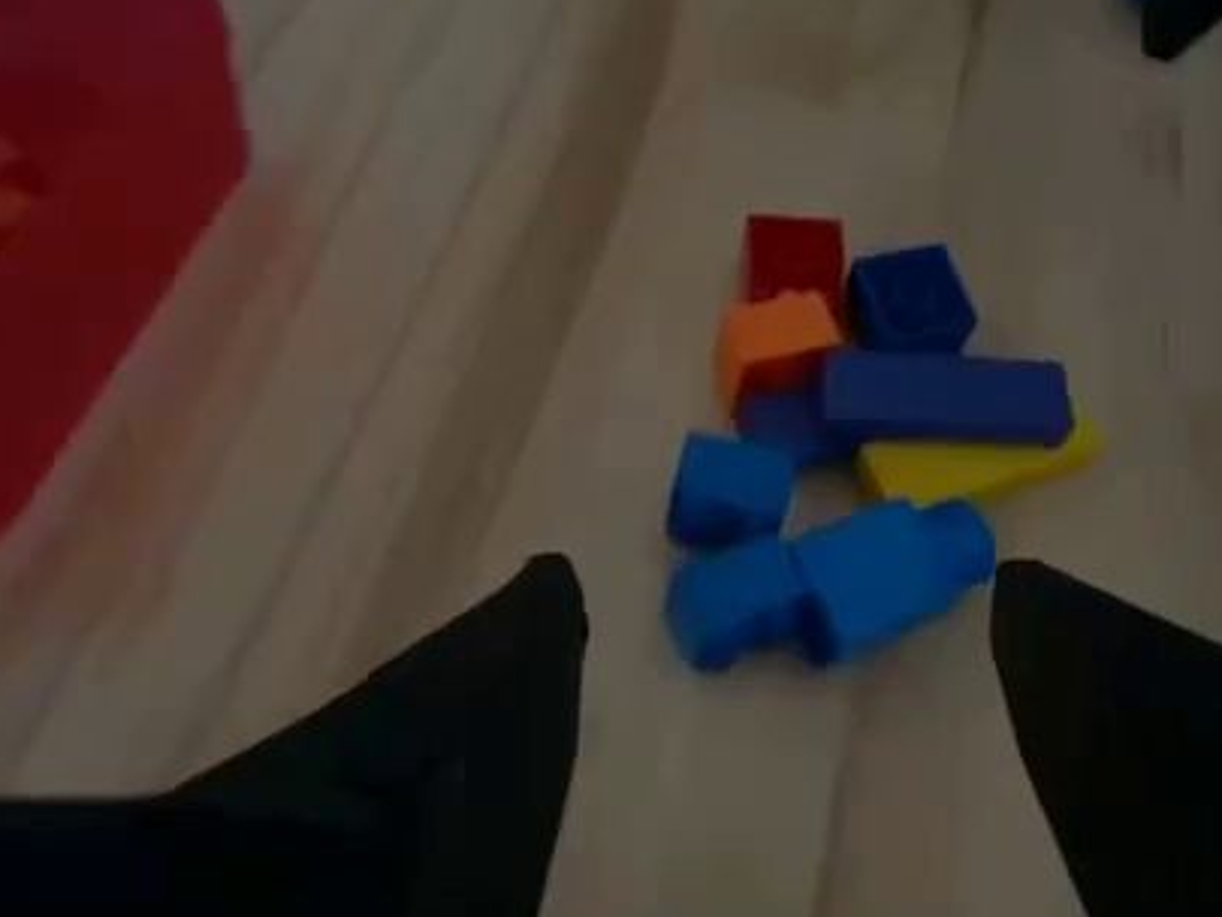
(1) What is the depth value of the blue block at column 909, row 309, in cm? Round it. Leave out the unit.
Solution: 31
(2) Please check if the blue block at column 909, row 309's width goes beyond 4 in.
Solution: no
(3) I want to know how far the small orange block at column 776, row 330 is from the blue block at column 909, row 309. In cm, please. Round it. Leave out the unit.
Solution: 5
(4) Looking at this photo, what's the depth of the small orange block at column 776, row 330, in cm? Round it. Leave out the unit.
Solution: 29
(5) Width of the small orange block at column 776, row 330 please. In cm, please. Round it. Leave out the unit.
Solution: 4
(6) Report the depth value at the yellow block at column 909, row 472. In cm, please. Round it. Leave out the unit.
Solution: 29
